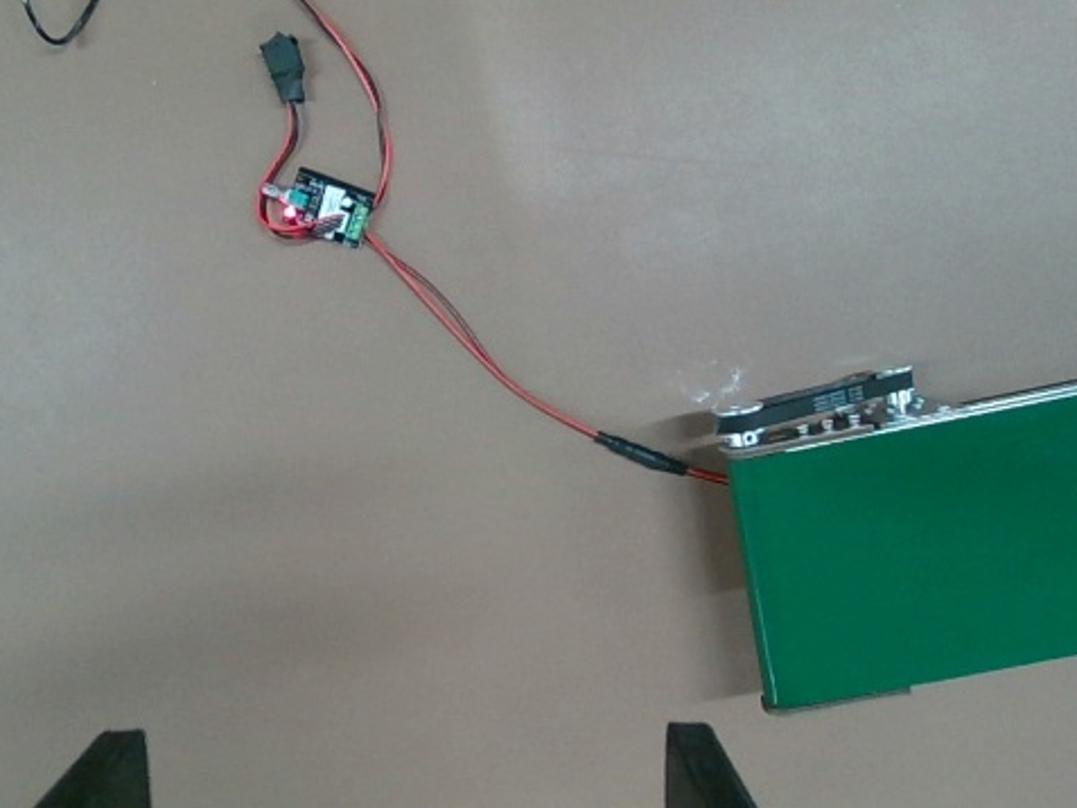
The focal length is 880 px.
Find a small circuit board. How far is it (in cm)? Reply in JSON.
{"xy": [321, 202], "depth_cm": 52.5}
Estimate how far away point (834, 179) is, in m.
0.53
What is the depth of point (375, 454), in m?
0.56
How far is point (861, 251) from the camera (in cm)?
53.0
